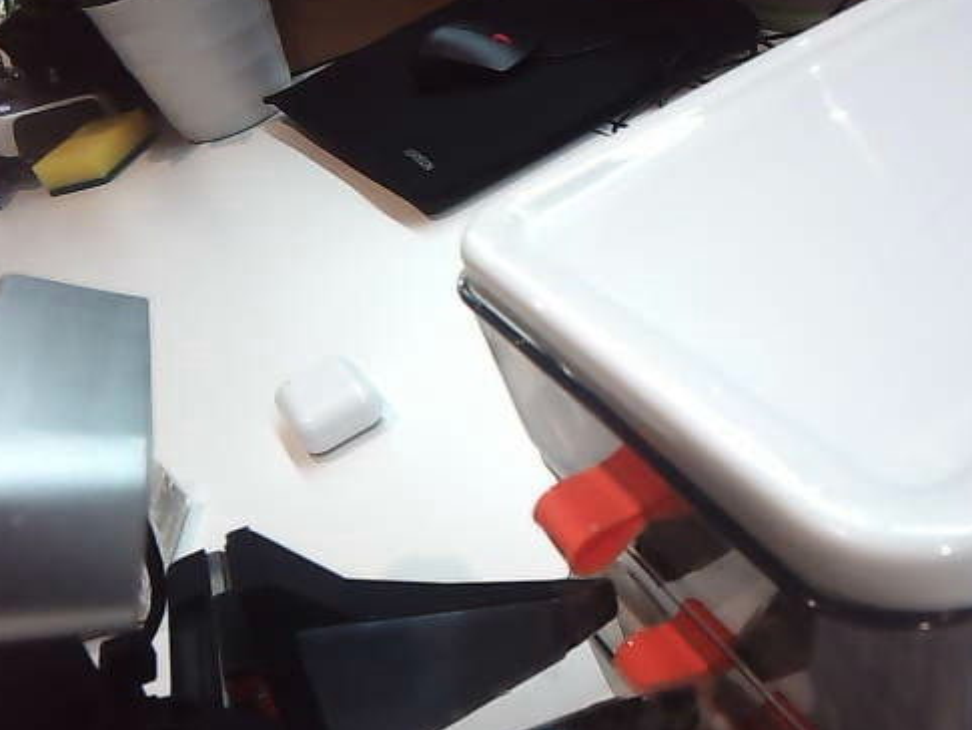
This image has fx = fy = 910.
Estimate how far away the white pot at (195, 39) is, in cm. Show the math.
True span ≈ 13.4 cm
Opposite edges: (136, 79), (276, 29)
Span in the image = sqrt((276 - 136)^2 + (79 - 29)^2) = 149 px
Distance = focal length * true span / span in the image = 910 * 13.4 / 149 = 81.8 cm
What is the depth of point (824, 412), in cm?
11.8
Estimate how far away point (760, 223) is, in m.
0.157
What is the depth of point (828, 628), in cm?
11.2
